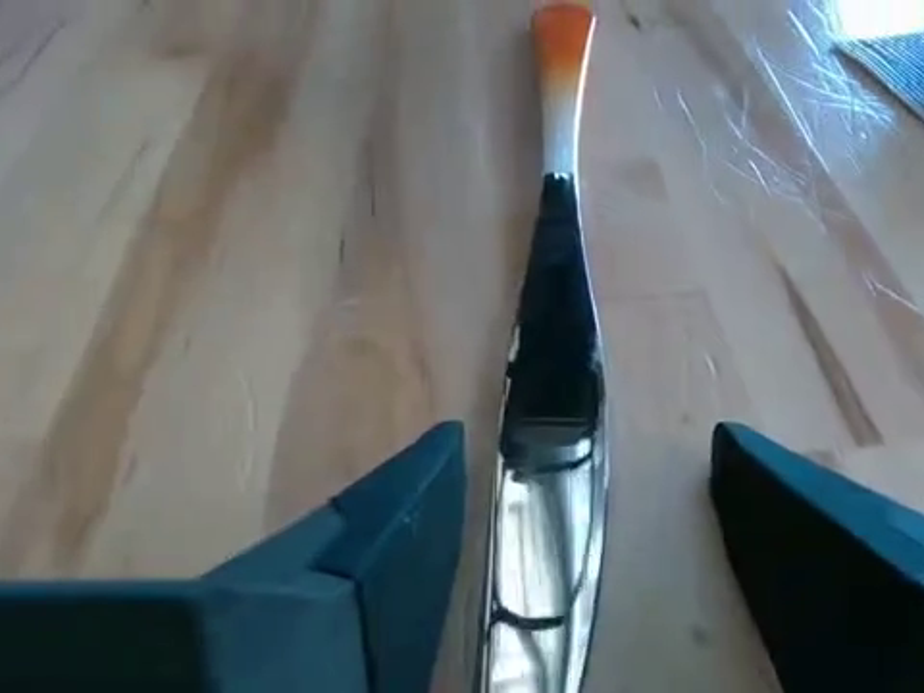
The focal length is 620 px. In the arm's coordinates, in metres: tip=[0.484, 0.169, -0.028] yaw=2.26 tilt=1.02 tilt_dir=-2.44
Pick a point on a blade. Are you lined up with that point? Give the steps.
Blade: pixel (549, 366)
Spot straight below the gripper: (600, 453)
Gap right in the picture: about -0.009 m
Gap up in the picture: about 0.016 m
Picture right, in the arm's axes = (cos(yaw), sin(yaw)) = (cos(2.26), sin(2.26)) = (-0.636, 0.772)
Picture up, in the arm's axes = (-sin(yaw), cos(yaw)) = (-0.772, -0.636)
Move = gap right * picture right + gap up * picture up = -0.009 * (-0.636, 0.772) + 0.016 * (-0.772, -0.636) = (-0.007, -0.017) m
Goal = tip + move = (0.484, 0.169) + (-0.007, -0.017) = (0.477, 0.152) m
Length of the move = sqrt((-0.007)^2 + (-0.017)^2) = 0.018 m
Lined up (within 0.02 m)? 0.018 < 0.02, so yes
